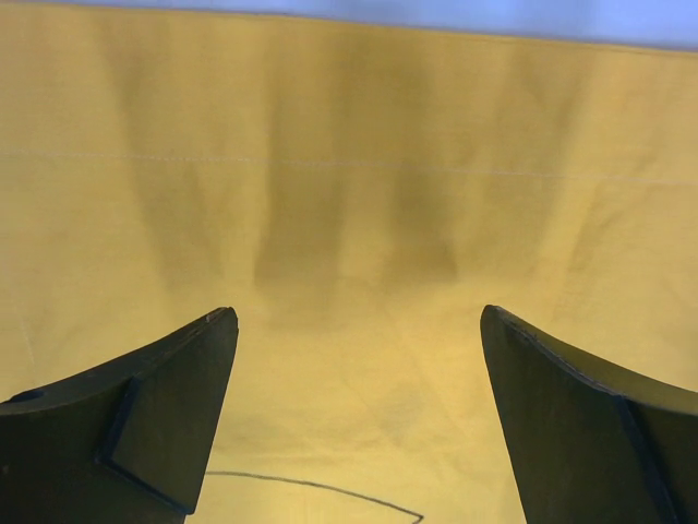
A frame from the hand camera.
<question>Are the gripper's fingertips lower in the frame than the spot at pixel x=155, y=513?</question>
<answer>nope</answer>
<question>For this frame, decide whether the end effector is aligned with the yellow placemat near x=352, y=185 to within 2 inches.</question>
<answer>yep</answer>
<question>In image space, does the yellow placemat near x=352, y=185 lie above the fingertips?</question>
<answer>yep</answer>
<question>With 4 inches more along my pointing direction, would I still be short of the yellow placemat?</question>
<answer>nope</answer>
